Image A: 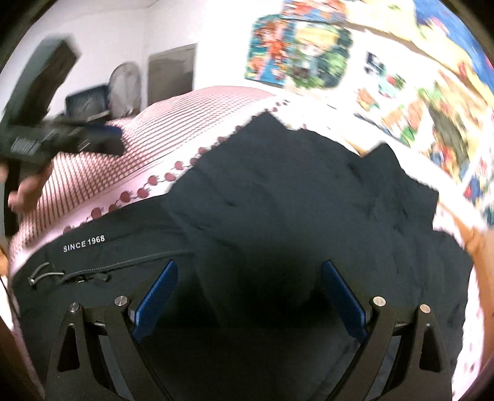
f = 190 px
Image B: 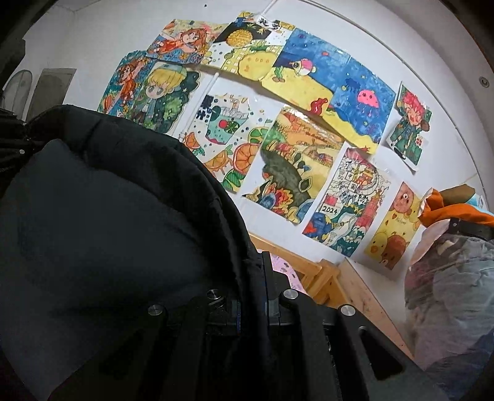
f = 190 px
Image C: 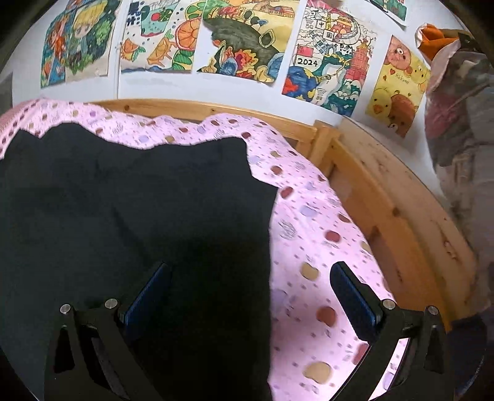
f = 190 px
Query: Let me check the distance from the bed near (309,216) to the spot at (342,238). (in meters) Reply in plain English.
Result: Just about 0.045 m.
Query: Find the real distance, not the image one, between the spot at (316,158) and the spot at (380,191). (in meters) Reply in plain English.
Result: It's about 0.263 m.
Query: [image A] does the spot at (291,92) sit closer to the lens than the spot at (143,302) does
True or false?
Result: false
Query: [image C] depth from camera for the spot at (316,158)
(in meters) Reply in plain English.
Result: About 0.538 m from the camera.
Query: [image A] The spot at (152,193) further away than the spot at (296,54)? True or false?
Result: false
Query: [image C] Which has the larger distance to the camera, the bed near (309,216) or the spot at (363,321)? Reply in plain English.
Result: the bed near (309,216)
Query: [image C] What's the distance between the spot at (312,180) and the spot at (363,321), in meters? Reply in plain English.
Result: Looks like 0.221 m.
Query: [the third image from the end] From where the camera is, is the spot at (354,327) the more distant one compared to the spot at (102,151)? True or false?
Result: false
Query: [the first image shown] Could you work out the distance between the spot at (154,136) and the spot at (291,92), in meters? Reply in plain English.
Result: Approximately 0.675 m.
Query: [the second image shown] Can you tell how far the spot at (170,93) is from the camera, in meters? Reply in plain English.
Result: The spot at (170,93) sits about 0.586 m away.
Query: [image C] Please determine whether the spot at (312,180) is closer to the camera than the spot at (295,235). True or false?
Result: false
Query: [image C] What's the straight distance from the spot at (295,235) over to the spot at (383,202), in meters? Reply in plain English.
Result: Roughly 0.238 m in a straight line.
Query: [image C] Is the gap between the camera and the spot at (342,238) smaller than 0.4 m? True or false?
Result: true
